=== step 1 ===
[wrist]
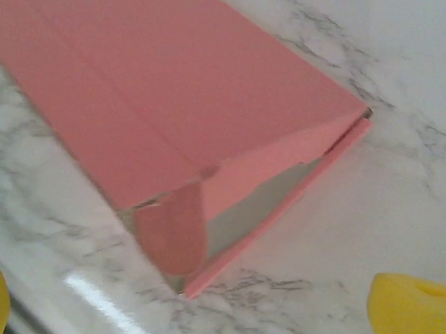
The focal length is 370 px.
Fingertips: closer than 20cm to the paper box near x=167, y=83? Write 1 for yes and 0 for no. 1
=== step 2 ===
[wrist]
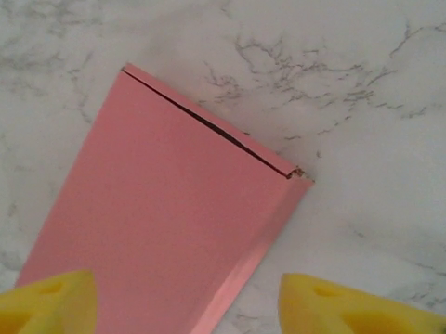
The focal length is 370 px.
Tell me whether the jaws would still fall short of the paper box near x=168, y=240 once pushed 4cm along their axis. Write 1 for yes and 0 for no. 1
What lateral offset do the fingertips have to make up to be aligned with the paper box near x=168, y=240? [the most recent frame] 1.2cm to the left.
